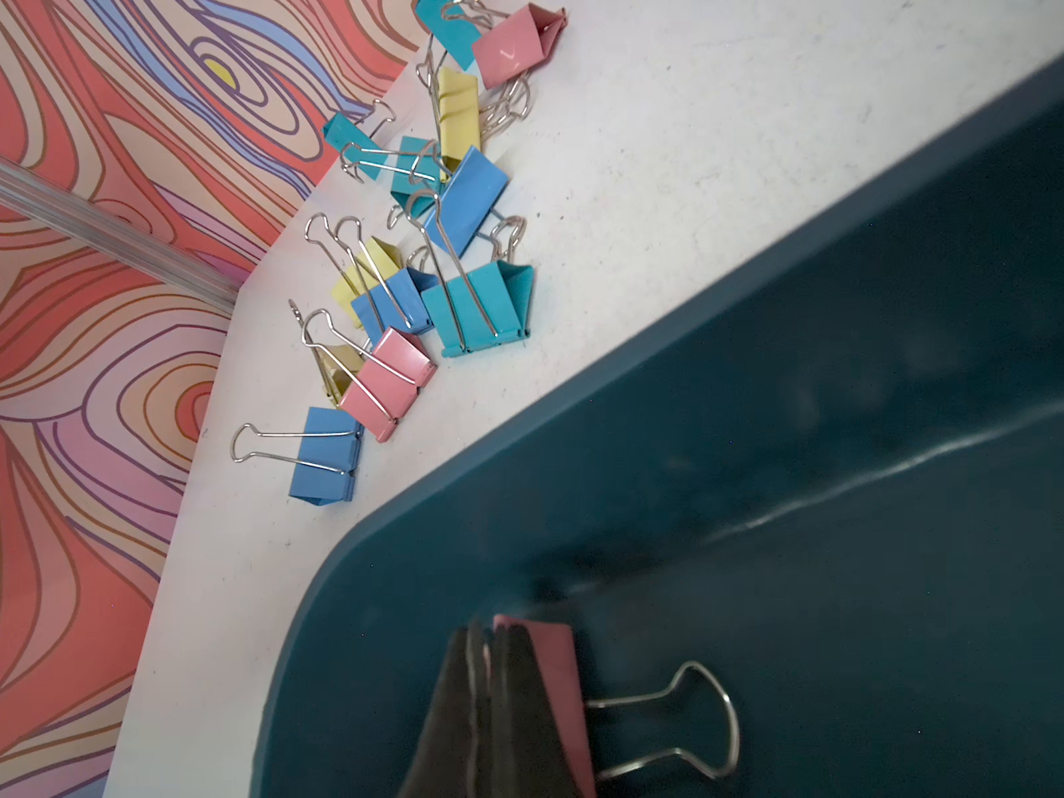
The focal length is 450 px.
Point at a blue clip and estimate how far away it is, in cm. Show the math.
Location: (478, 181)
Endpoints: (444, 189), (485, 215)
Size in the image = √((485 - 444)² + (215 - 189)²) = 49 px
Real size ≈ 2.6 cm
Distance = focal length · real size / size in the image = 450 · 2.6 / 49 = 23.9 cm
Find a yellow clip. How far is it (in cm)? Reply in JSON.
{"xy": [456, 101], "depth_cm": 27.4}
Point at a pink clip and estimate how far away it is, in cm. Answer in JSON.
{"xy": [518, 42], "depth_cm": 26.3}
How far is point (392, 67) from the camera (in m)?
0.50
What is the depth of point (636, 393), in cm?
7.8
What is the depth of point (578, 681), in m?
0.13
